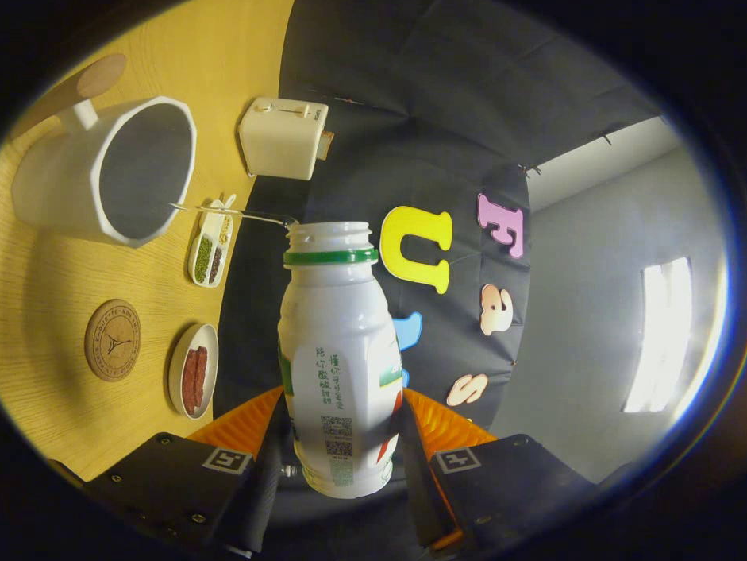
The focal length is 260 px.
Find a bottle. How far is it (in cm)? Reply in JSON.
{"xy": [341, 367], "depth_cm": 8.6}
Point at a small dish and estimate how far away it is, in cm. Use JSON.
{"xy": [200, 335], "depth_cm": 43.5}
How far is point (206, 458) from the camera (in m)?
0.057
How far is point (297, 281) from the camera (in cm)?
9.3
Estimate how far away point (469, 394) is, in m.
0.902
